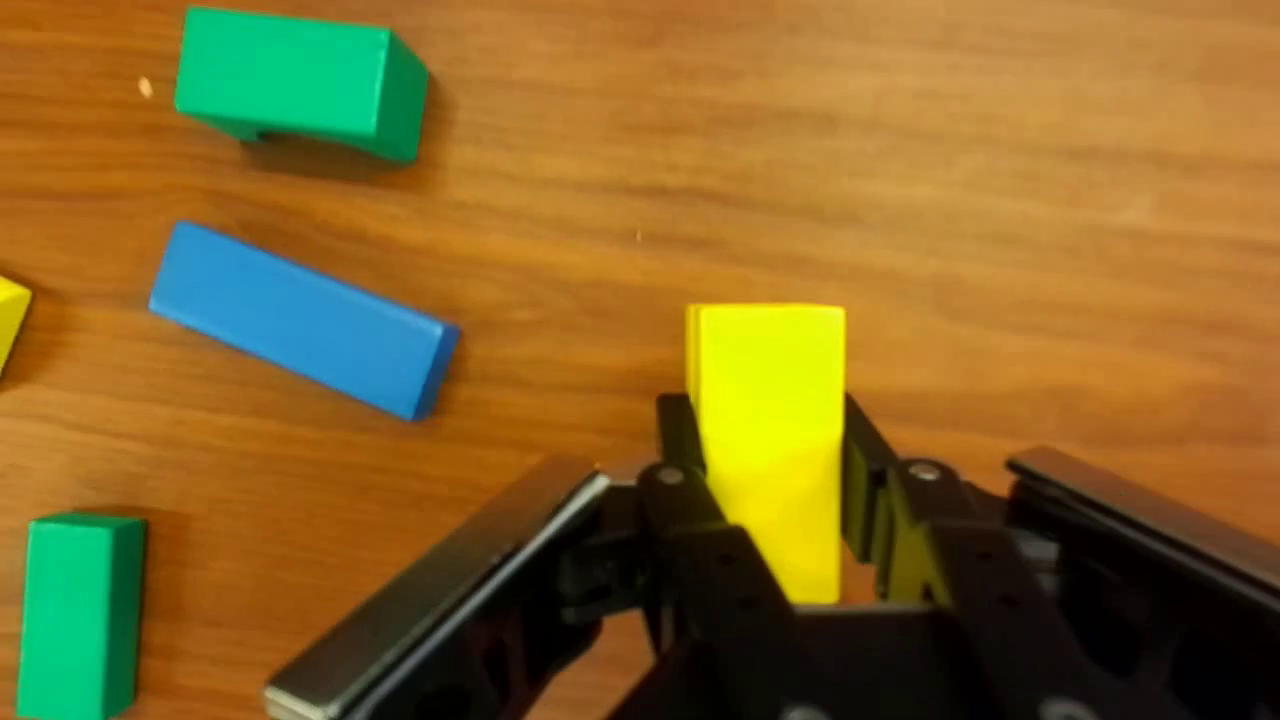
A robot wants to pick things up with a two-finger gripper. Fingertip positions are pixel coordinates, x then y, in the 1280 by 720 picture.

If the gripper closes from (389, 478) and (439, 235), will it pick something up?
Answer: Yes

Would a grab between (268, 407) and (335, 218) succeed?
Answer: Yes

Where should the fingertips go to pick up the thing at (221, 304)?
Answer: [[289, 399], [347, 240]]

